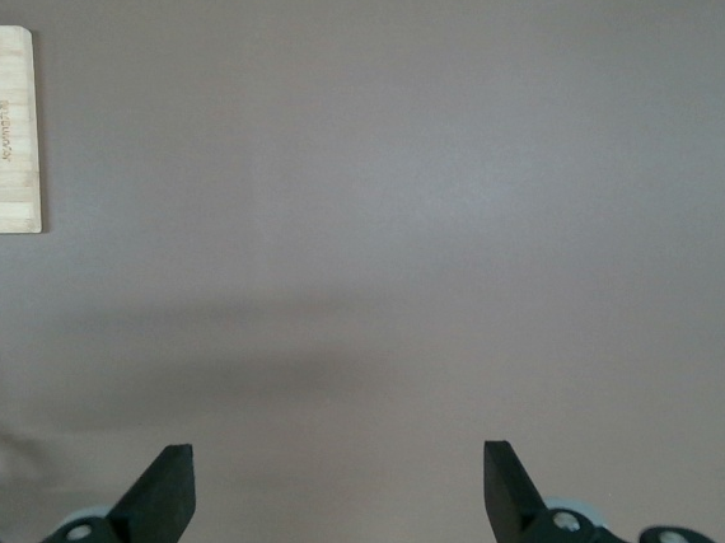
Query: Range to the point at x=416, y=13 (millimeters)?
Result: About 576 millimeters
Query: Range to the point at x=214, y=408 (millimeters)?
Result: About 619 millimeters
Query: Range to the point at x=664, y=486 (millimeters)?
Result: About 615 millimeters
